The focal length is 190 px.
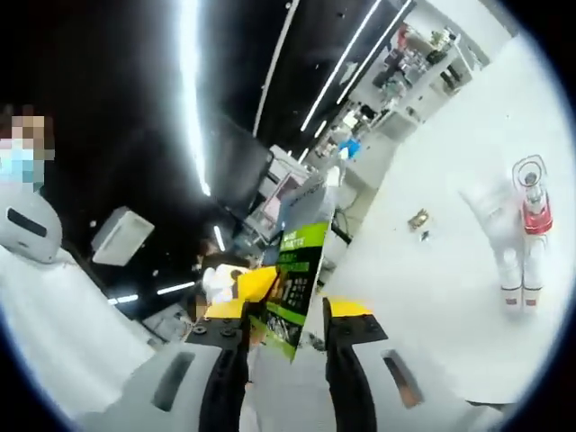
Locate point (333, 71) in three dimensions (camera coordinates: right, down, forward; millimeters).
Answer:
(1252, -3778, 3797)

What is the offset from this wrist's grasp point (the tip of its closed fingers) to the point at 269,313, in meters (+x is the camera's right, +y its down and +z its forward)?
(-0.025, 0.028, 0.019)

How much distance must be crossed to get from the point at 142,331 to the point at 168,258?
87.96 inches

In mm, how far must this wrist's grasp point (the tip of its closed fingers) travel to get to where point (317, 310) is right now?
505

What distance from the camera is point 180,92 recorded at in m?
1.72

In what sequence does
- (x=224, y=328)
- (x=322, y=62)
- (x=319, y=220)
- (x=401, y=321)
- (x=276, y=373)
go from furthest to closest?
(x=322, y=62) > (x=276, y=373) > (x=401, y=321) > (x=319, y=220) > (x=224, y=328)

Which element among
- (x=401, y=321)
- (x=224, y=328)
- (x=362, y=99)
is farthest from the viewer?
(x=362, y=99)

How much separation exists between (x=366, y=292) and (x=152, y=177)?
2.97 meters

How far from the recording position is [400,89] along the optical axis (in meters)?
3.56

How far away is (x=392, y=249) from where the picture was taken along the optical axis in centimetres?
44.4

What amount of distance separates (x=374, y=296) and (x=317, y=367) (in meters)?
0.21

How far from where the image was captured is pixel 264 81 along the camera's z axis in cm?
272.0

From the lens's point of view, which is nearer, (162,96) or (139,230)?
(162,96)

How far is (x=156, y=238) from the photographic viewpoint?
10.529ft

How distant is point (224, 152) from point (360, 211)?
2.88 meters

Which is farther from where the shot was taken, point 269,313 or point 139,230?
point 139,230

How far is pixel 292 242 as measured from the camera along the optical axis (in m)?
0.15

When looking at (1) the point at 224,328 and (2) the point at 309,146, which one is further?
(2) the point at 309,146

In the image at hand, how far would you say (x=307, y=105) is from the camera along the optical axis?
4.58 meters

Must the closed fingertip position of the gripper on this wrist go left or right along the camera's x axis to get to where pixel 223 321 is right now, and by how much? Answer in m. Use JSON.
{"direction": "left", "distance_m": 0.043}

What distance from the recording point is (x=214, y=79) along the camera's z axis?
6.544ft

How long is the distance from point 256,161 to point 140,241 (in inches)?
115.98

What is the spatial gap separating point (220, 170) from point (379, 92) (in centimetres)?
546.1

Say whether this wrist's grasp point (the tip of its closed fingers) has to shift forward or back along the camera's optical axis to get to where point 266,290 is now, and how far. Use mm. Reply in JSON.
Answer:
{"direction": "forward", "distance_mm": 34}

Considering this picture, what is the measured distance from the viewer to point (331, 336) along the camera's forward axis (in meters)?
0.07

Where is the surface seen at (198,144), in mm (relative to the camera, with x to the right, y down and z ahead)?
(-1158, -956, 2221)

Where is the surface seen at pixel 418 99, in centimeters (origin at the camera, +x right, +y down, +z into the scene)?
(156.3, -136.9, 149.8)
